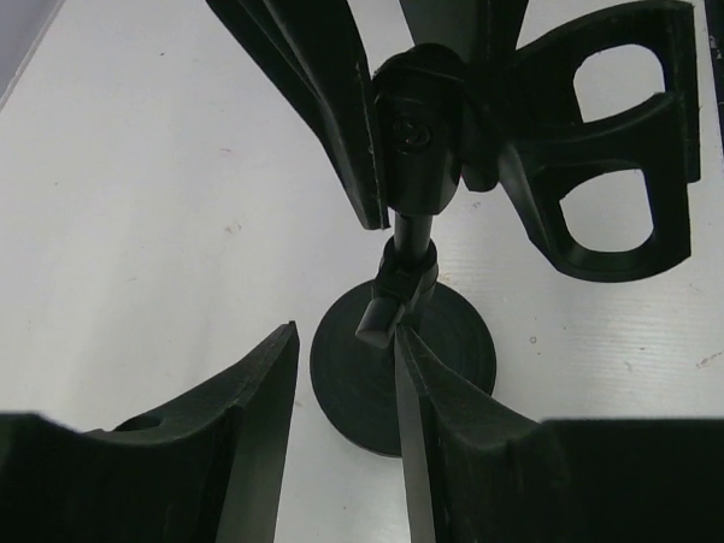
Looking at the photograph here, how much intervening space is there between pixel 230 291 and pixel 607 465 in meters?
0.354

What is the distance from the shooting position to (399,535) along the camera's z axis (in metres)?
0.269

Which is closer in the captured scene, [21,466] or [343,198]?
[21,466]

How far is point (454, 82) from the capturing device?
9.8cm

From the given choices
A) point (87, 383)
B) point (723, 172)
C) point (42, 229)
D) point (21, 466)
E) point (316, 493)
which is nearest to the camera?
point (21, 466)

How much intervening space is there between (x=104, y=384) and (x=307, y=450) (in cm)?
17.4

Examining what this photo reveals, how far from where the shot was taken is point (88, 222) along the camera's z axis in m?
0.434

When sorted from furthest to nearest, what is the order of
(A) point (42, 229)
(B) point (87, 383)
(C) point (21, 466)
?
(A) point (42, 229) > (B) point (87, 383) > (C) point (21, 466)

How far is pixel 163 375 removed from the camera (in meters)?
0.349

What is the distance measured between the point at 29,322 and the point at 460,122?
1.423ft

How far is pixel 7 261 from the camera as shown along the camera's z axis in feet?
1.438

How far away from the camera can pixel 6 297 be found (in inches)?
16.53

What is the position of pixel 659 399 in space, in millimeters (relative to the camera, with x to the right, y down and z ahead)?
(172, 74, 267)

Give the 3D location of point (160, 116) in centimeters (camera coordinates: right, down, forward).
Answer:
(-20.1, -15.5, 47.2)

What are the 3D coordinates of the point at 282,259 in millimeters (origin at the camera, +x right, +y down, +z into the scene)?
(-62, -9, 367)

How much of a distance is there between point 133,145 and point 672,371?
1.596ft

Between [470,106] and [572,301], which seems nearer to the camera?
[470,106]

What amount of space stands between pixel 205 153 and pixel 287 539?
327 mm

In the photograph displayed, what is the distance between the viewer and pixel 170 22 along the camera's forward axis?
537 millimetres

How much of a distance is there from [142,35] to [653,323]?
1.909 feet

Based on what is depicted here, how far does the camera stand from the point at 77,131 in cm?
49.4

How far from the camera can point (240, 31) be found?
0.121 meters
